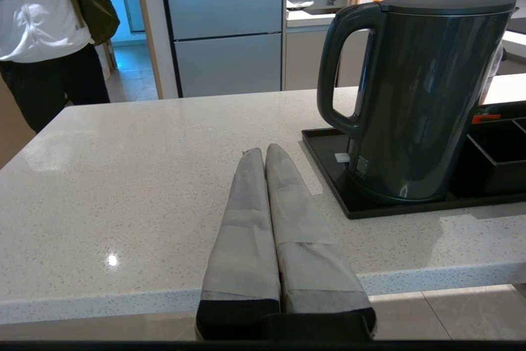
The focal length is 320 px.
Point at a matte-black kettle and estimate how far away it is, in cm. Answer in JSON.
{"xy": [434, 38], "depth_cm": 32.5}
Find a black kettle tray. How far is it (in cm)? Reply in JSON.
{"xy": [325, 139], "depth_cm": 61.3}
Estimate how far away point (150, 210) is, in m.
0.465
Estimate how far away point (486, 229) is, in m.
0.408
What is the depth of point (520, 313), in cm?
120.4
